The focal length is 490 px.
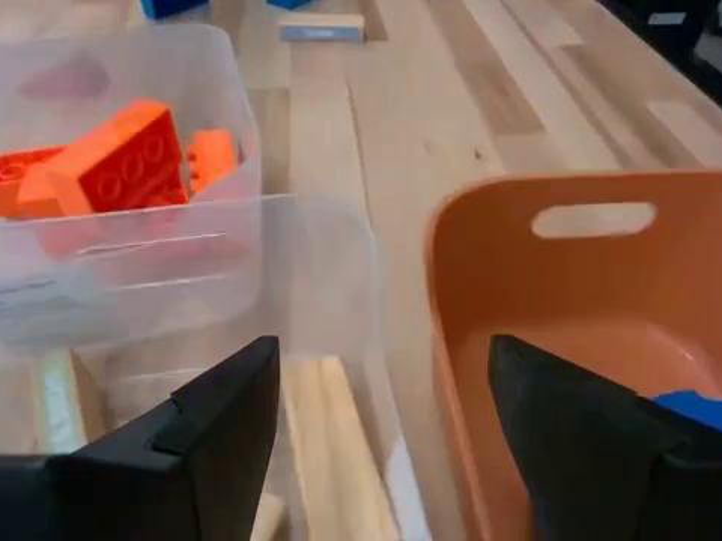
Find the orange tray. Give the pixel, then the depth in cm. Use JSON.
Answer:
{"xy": [605, 301], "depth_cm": 21.2}

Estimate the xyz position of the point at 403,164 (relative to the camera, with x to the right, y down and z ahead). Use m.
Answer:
(0.027, -0.067, 0.308)

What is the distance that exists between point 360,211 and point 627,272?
0.447ft

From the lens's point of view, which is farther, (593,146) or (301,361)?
(593,146)

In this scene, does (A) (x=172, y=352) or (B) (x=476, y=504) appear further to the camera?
(A) (x=172, y=352)

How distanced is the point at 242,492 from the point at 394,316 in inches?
6.01

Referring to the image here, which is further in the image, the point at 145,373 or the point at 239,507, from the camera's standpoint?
the point at 145,373

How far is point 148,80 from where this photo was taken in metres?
0.27

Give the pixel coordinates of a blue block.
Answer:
[710, 414]

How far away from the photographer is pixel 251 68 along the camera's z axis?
39.2 centimetres

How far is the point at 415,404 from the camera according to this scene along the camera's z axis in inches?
7.72

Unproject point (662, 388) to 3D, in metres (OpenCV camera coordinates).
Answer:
(0.124, 0.049, 0.204)

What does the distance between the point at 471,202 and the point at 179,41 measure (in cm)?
18.6

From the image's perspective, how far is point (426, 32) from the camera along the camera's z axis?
448 millimetres

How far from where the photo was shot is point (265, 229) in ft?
0.55

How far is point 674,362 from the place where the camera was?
21.2cm

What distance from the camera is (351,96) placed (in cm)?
36.5

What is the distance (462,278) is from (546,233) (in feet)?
0.12

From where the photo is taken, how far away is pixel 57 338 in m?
0.18
